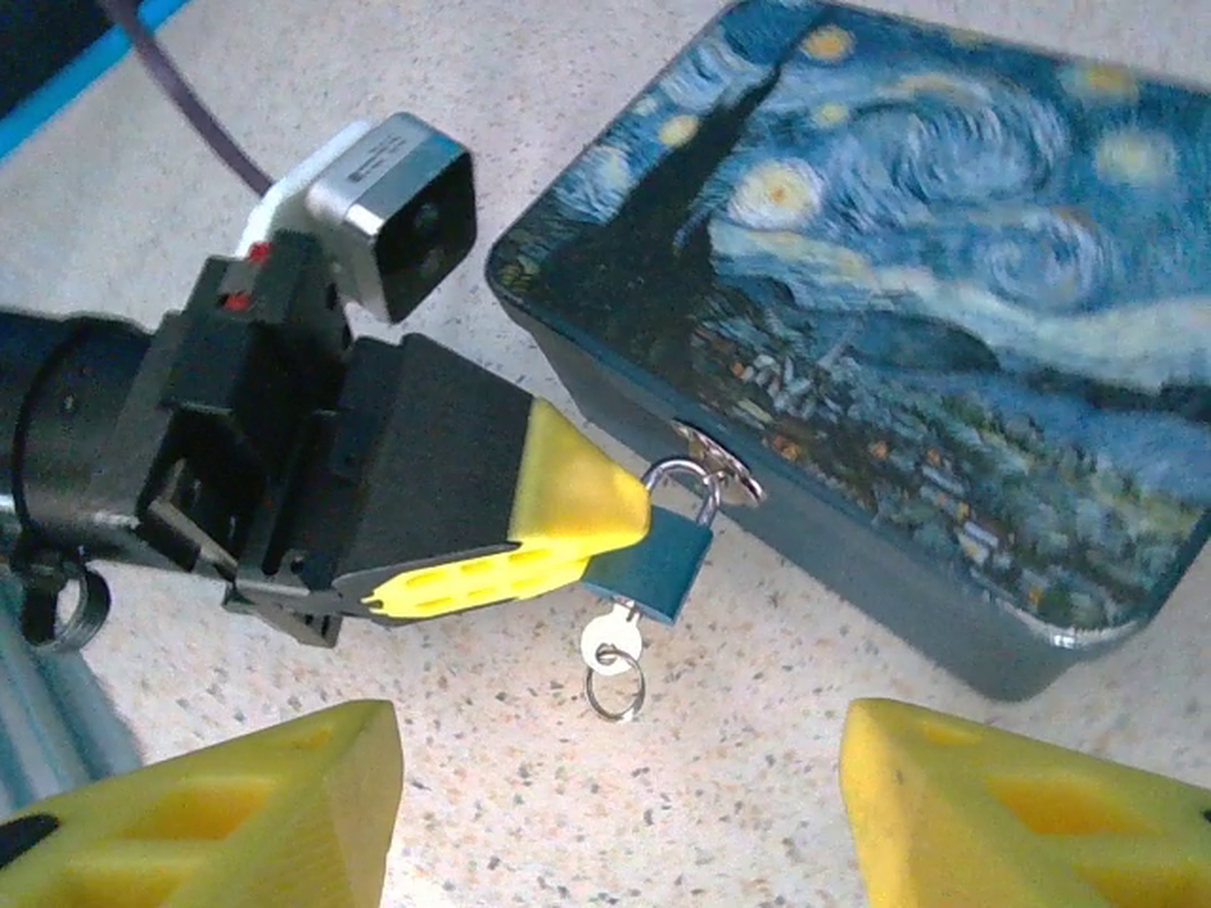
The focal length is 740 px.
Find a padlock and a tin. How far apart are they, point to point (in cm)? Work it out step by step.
Padlock: at (672, 560), depth ≈ 17.5 cm
Tin: at (909, 284), depth ≈ 16.5 cm
Gap in the image plane ≈ 8.2 cm
Depth gap = 17.5 - 16.5 = 1.0 cm
Straight-line distance = √(gap in the image plane² + depth gap²) = √(8.2² + 1.0²) = 8.3 cm
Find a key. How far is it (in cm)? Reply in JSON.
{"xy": [610, 640], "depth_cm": 17.5}
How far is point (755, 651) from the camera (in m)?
0.212
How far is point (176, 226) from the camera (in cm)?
39.8
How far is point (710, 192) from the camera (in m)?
0.193
